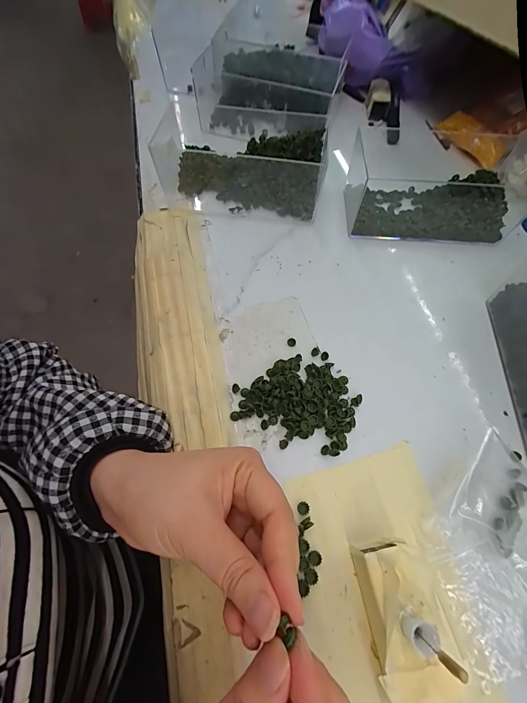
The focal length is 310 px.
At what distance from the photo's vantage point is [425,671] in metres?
0.17

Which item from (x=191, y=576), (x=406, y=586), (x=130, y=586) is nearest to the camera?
(x=406, y=586)

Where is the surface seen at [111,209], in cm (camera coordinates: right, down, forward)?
(-59.8, -55.7, 122.8)

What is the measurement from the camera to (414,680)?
6.54 inches

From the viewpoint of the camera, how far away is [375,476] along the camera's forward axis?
0.24m

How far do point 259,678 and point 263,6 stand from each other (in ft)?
3.12

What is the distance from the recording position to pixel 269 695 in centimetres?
12.1

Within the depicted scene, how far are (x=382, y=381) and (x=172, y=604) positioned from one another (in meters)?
0.23

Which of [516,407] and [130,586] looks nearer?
[516,407]

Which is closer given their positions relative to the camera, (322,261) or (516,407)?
(516,407)

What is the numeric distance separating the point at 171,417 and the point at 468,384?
0.26m

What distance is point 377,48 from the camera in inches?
17.10

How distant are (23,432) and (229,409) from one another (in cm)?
16.2

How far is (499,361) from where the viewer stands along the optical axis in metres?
0.29

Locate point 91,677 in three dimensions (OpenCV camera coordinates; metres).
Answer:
(-0.134, 0.254, 0.244)

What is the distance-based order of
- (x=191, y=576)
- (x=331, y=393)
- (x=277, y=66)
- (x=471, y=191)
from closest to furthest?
(x=191, y=576) → (x=331, y=393) → (x=471, y=191) → (x=277, y=66)

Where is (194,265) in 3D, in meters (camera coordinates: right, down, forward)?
(-0.073, -0.091, 0.330)

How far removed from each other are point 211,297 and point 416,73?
48.9 cm

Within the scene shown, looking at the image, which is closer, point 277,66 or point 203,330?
point 203,330

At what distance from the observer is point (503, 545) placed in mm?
218

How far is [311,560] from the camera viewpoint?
21.4 centimetres

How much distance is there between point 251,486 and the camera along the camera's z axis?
0.17 m

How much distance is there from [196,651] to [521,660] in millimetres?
194
